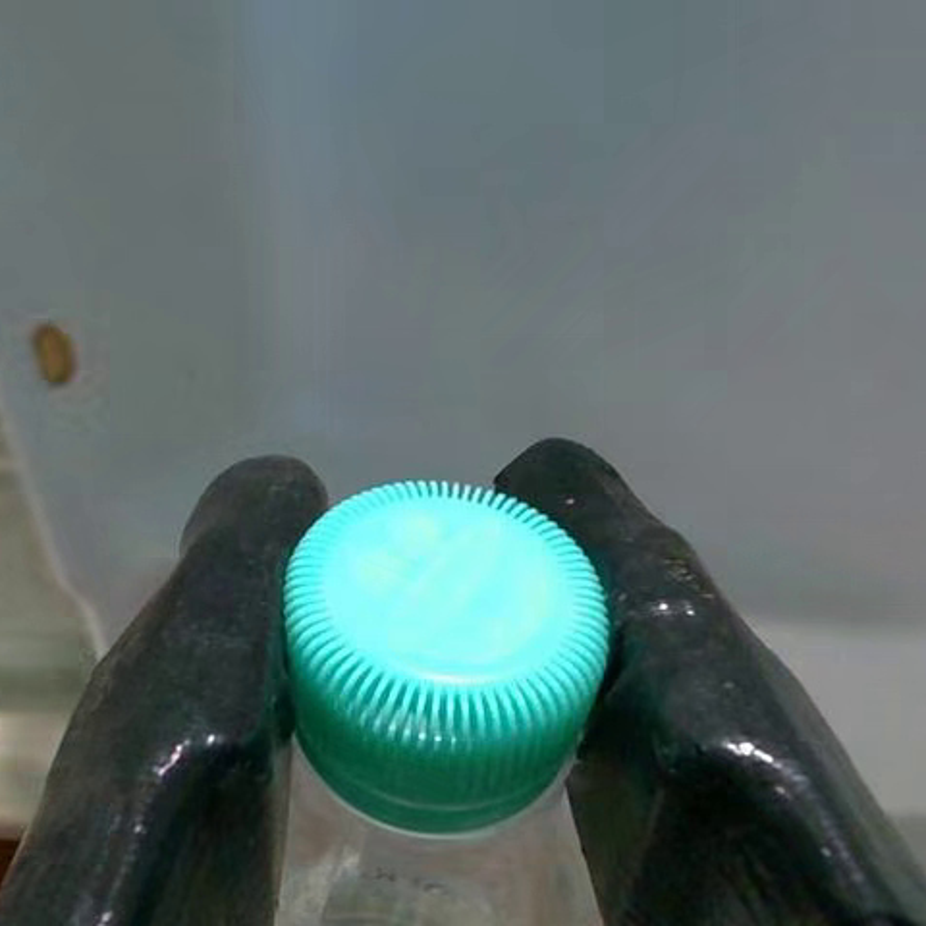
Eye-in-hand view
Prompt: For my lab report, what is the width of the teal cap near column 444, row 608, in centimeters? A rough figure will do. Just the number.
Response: 3

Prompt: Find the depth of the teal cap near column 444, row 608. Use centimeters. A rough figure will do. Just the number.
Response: 7

